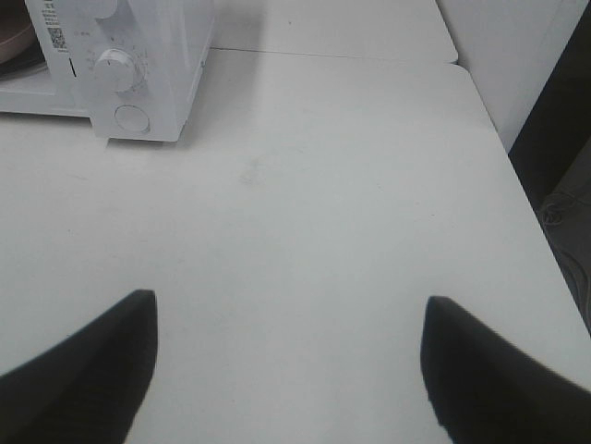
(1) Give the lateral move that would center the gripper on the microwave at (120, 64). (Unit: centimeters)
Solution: Left: 15.7 cm.
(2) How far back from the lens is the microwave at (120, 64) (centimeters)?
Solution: ~43.7 cm.
